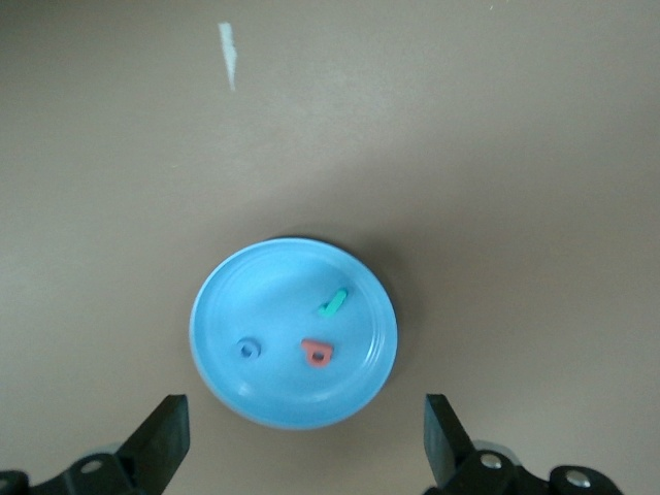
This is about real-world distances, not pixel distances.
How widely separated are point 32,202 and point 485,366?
0.472 meters

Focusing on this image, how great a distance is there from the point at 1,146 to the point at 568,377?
1.949ft

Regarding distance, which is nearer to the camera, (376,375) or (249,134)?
(249,134)

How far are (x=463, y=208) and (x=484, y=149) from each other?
0.184 ft

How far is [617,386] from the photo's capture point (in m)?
0.411

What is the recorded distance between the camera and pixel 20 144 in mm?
362

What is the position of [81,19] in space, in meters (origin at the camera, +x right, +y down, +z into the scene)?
(-0.213, -0.198, 0.337)

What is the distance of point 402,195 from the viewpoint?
0.369 m

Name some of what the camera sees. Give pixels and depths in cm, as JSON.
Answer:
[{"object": "teal hook", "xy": [332, 303], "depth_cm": 38.2}, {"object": "pink letter", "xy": [318, 354], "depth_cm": 40.2}, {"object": "blue plate", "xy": [269, 299], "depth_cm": 39.0}]

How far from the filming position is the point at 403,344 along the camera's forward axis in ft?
1.328

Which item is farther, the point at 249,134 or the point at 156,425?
the point at 249,134

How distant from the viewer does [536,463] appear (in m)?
0.434

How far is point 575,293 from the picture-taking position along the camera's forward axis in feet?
1.275

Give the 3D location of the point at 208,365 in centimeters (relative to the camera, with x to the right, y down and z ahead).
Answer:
(-12.2, 11.1, 39.0)

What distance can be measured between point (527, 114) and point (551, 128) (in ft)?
0.083

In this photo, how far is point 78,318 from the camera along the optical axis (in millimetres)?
403

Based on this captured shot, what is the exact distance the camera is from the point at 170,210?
375 mm

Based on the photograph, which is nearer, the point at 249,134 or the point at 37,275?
the point at 249,134
